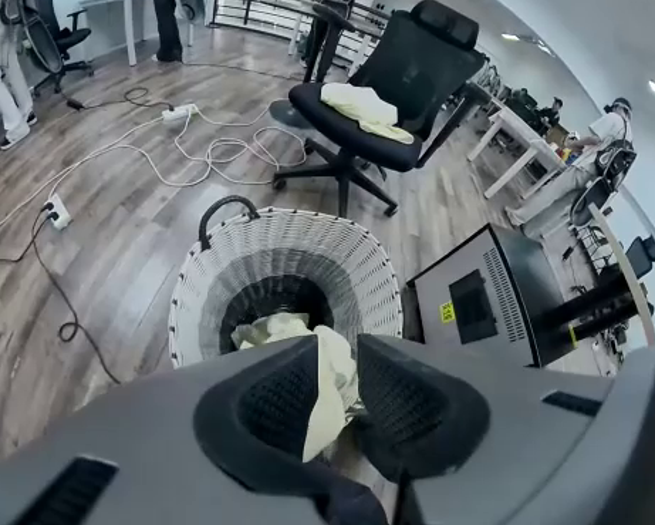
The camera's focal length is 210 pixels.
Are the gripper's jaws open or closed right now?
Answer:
They are mostly closed, with only a narrow gap between them where some pale cloth shows.
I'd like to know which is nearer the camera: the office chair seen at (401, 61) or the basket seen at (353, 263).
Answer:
basket
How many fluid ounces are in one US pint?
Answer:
16 US fluid ounces
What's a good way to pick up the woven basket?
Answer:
Lift it by its dark handle and keep it level so that nothing spills out.
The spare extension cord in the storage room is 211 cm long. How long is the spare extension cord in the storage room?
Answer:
211 cm
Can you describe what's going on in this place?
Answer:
This looks like a busy workspace with a wood-look floor, office chairs, white tables and cables running across the floor. In front of the gripper is a white woven basket with pale cloth in it, and more cloth rests on a black chair. A few people can be seen around the edges of the room.
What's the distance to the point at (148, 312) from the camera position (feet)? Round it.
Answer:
2
